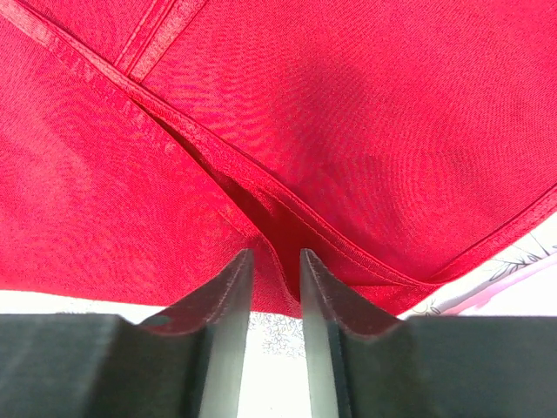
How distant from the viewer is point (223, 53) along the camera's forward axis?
14.4 cm

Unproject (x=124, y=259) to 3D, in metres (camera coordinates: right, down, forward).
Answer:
(-0.083, 0.025, 0.182)

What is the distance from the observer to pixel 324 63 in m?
0.14

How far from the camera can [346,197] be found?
6.02 inches

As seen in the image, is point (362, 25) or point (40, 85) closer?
point (362, 25)

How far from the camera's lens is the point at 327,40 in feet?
0.45

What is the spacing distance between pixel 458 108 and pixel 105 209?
0.560 ft

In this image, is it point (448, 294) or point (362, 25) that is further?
point (448, 294)

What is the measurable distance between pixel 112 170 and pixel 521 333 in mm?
176

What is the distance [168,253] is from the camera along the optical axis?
0.18m

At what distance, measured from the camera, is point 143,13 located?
0.473 feet

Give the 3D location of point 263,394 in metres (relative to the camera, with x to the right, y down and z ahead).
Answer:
(-0.009, 0.105, 0.195)

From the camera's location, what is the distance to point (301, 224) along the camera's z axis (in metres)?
0.16

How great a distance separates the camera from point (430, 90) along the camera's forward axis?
0.441 ft

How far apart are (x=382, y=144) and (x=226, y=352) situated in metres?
0.10

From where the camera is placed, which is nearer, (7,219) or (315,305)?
(315,305)

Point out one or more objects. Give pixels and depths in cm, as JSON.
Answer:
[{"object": "red cloth", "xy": [348, 113], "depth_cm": 14.3}]

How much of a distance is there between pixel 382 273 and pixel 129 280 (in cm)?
13.1
